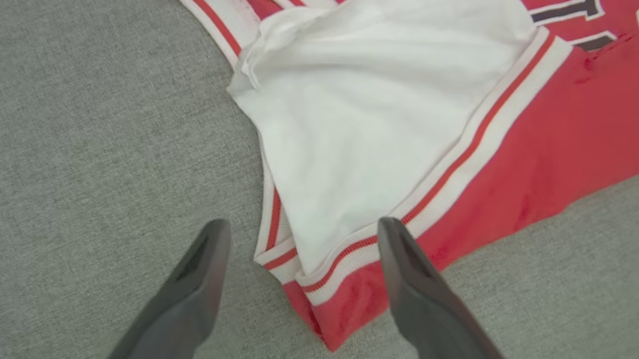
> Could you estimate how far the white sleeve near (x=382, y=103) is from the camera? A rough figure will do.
17 centimetres.
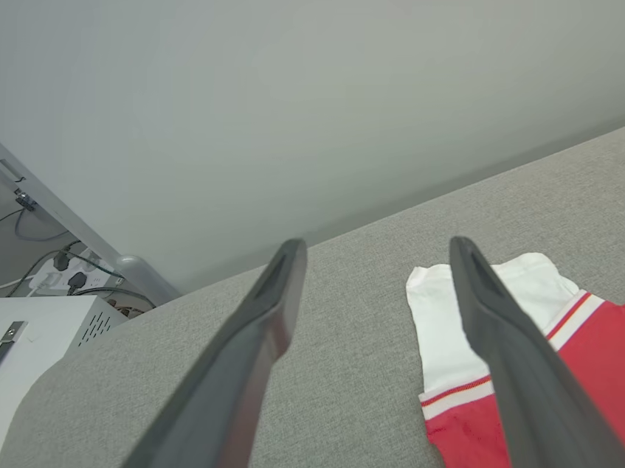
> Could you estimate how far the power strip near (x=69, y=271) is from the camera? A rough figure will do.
95 centimetres.
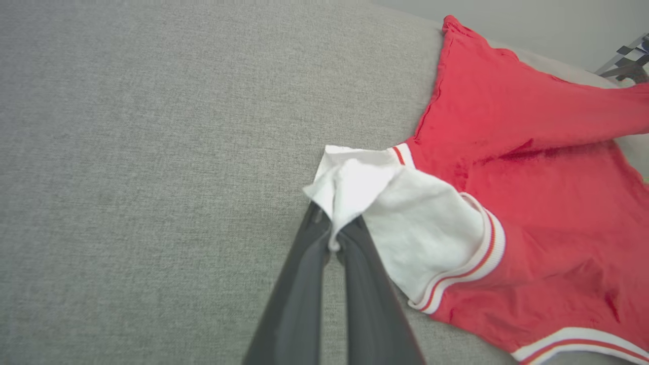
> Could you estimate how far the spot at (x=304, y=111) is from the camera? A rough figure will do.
19 centimetres.
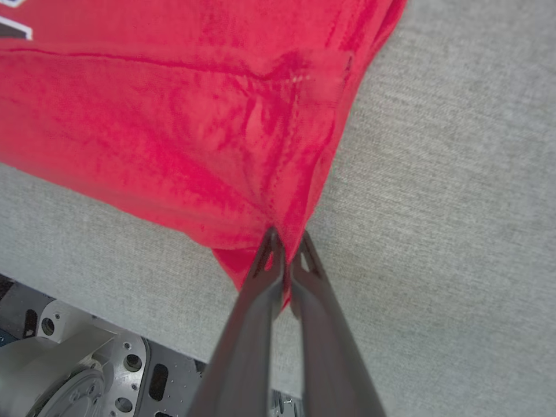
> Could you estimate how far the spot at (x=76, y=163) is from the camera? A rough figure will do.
13 centimetres.
